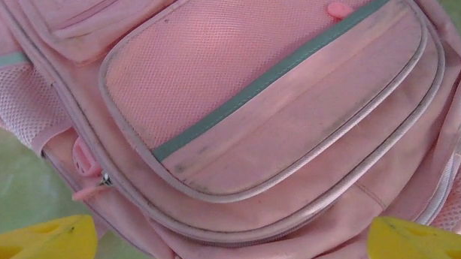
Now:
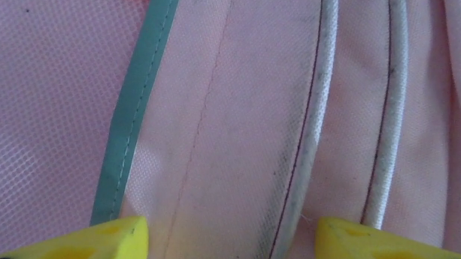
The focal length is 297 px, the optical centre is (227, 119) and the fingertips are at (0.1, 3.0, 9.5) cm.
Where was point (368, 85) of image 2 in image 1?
[407, 104]
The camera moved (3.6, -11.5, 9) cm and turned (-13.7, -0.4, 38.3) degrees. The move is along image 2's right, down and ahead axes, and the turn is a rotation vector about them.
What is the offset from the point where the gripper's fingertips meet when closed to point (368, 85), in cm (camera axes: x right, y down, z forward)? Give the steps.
Match in image 1: (407, 104)
Lens distortion: small
With the camera's turn undone = (407, 104) rotated by (13.7, 0.4, -38.3) degrees = (349, -87)
Disparity in y = -87 - 85 = -172 px
Pixels from centre = -87 - 119 = -206 px
Depth = (focal length * move down - pixels from centre * move ahead) / disparity = (297 * (-11.5) - (-206) * 9) / (-172) = (-3415.5 - (-1854)) / (-172) = -1561.5 / (-172) = 9.1 cm
Right of the camera = (x - centre x) * depth / focal length = (368 - 227) * 9.1 / 297 = 4.3 cm
Down from the camera = (y - centre y) * depth / focal length = (85 - 119) * 9.1 / 297 = -1.0 cm
Offset = (right, down, depth) - fingertips = (4.3, -1.0, 9.1) - (0.1, 3.0, 9.5) = (4.2, -4.0, -0.4) cm
Between the fingers? no
